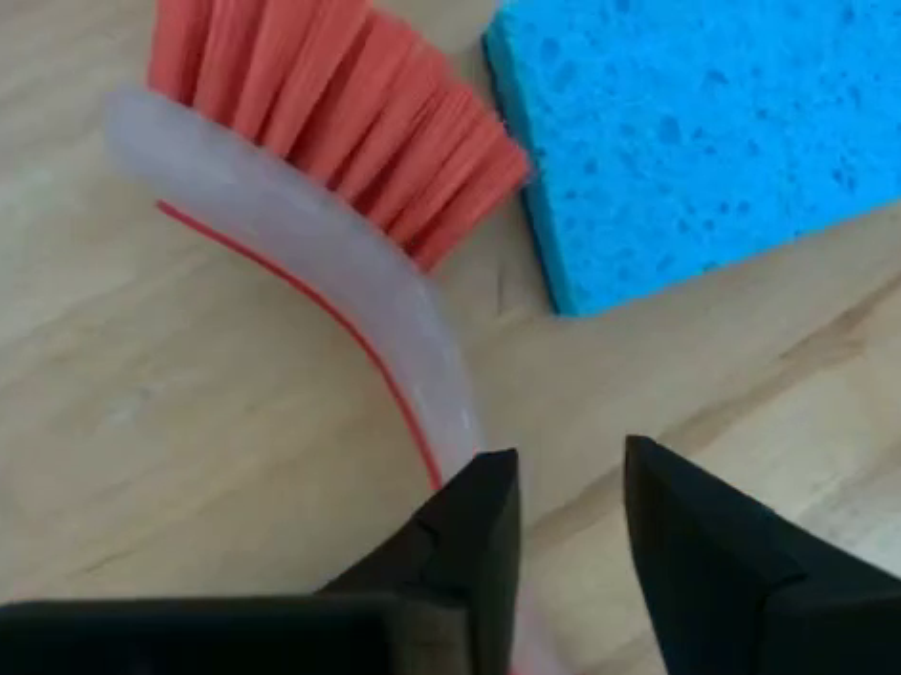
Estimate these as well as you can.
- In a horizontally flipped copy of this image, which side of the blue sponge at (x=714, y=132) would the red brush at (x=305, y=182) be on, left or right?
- right
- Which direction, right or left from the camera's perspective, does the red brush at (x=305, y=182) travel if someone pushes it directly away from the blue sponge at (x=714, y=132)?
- left
